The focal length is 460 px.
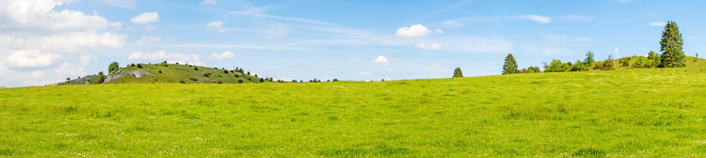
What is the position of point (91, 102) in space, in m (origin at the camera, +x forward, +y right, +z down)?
(41.25, -23.18, 2.08)

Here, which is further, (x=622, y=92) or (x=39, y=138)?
(x=622, y=92)

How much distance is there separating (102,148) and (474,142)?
17.2m

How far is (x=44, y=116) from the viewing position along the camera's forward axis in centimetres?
3312

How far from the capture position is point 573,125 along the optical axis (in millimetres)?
27002

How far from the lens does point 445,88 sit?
51651 millimetres

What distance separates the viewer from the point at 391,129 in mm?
26344

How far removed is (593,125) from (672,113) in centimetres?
797

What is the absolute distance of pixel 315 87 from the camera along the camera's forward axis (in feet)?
178

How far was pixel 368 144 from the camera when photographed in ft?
71.6

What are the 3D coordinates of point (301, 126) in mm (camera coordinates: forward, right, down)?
(28413, -3189, 2921)

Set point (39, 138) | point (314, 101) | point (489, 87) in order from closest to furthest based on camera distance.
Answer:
point (39, 138)
point (314, 101)
point (489, 87)

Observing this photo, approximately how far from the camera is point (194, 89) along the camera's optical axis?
51.6 metres

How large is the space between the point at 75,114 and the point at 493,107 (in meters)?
30.9

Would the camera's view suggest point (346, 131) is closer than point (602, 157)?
No

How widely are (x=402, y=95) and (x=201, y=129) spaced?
74.9ft

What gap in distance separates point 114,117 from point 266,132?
13.6m

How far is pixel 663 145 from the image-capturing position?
813 inches

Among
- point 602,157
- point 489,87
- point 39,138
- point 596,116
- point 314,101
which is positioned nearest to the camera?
point 602,157

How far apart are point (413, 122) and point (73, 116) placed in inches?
940

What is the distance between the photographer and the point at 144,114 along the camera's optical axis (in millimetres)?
34288

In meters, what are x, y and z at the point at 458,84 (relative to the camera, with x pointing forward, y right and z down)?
(55.80, 12.92, 0.62)

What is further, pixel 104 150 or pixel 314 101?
pixel 314 101
